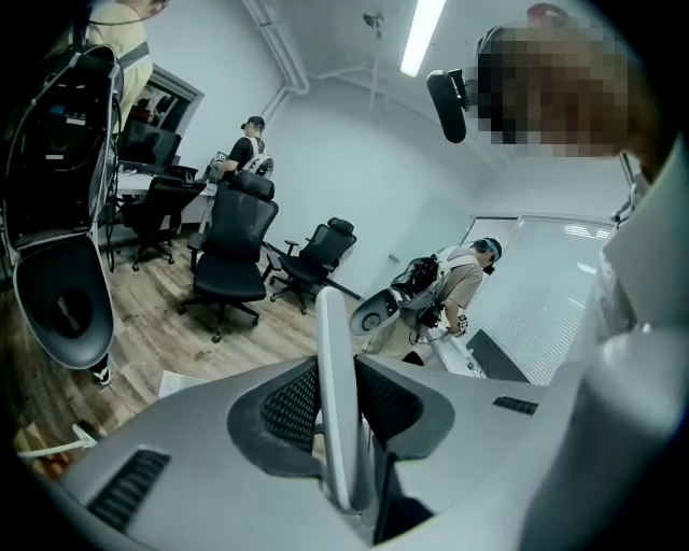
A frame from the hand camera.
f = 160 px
**Is pixel <218, 144> farther from the camera than pixel <295, 219>, or is it the other way around?**
Pixel <295, 219>

**Distance from camera to pixel <347, 188>: does it exceed 4 m? Write 1 for yes and 0 for no.**
0

**Which lies at the greater depth: pixel <250, 241> or pixel <392, 170>?**
Pixel <392, 170>

**Looking from the camera, how much further away is pixel <472, 151> than pixel <480, 366>? A rough figure will do.**
1.0 m

**Measure pixel <250, 241> to pixel <218, 144>, straight line. A rough figure will do.**
1.8 m

**need distance pixel <295, 219> to pixel <472, 151>
A rough figure will do.**
3.6 m

